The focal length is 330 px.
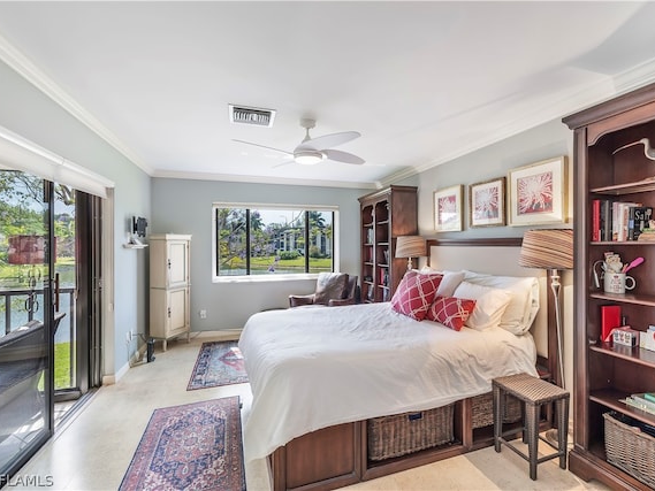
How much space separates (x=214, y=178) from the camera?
5069 mm

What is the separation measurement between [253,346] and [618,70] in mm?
3046

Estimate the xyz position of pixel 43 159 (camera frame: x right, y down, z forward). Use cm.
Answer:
(-186, -57, 223)

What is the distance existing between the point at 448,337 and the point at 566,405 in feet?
2.63

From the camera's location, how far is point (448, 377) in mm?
2166

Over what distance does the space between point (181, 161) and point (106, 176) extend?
1.16m

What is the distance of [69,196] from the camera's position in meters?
3.13

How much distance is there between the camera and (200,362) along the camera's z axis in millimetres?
4011

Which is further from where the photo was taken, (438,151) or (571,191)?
(438,151)

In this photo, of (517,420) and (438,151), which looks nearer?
(517,420)

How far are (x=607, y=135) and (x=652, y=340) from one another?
1275 mm

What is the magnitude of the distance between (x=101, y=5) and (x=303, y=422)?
2.26 metres

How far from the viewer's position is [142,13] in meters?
1.56

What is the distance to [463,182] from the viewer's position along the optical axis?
3.60 metres

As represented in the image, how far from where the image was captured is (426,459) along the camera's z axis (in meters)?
2.14

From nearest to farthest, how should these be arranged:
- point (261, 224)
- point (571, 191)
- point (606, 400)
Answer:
point (606, 400) < point (571, 191) < point (261, 224)

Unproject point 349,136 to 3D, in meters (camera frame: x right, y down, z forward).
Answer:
(0.16, -0.79, 2.38)

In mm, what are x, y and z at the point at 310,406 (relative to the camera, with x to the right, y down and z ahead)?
(-93, 904, 1850)

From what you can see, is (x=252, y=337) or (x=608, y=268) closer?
(x=608, y=268)

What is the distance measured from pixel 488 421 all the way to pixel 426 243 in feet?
7.19

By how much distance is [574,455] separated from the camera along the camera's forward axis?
79.1 inches

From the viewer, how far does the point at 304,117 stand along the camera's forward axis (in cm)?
276

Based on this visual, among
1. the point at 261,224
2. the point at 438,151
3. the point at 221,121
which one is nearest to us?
the point at 221,121
